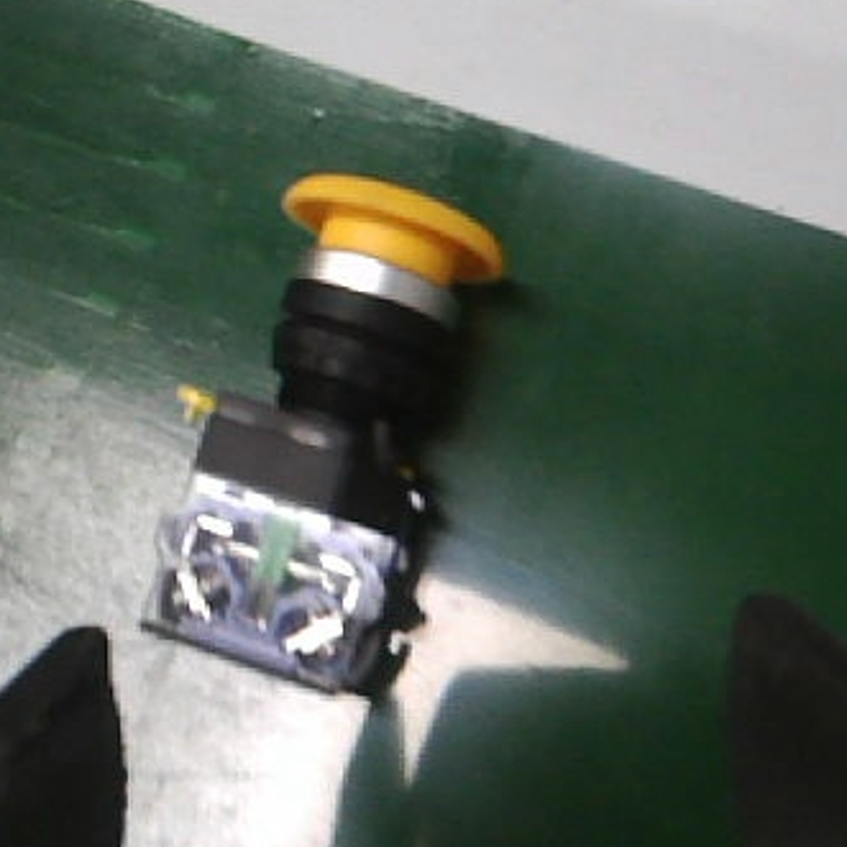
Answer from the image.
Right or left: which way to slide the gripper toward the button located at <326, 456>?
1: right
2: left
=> 2
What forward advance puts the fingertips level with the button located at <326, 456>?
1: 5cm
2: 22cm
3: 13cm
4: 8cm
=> 4
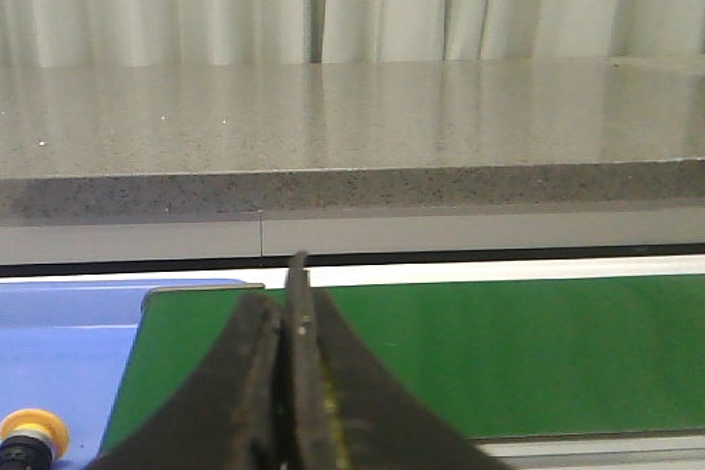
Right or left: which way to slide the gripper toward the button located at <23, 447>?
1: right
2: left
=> 2
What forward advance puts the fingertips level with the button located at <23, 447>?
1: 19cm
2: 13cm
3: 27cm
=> 1
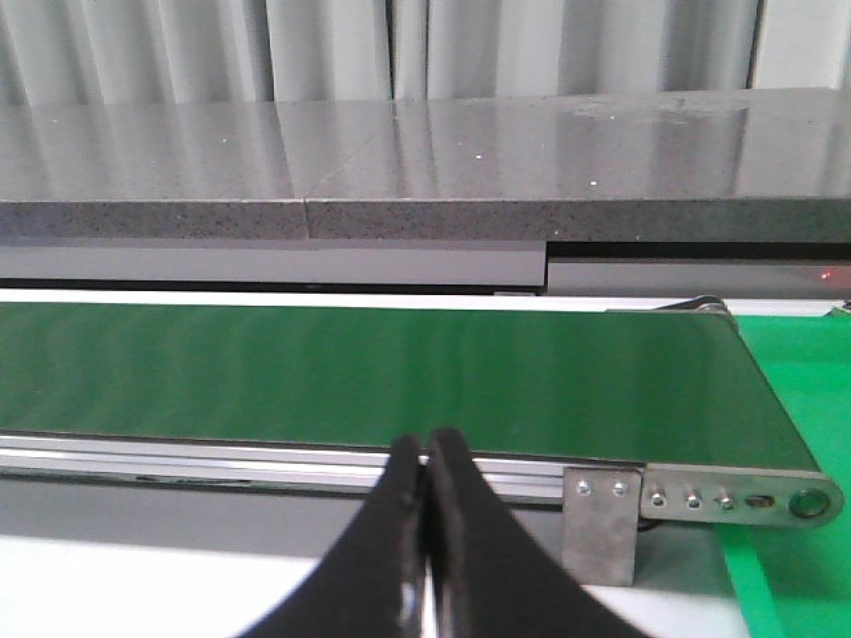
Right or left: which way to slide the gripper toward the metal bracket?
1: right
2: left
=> 1
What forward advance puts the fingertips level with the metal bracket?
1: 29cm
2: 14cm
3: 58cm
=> 2
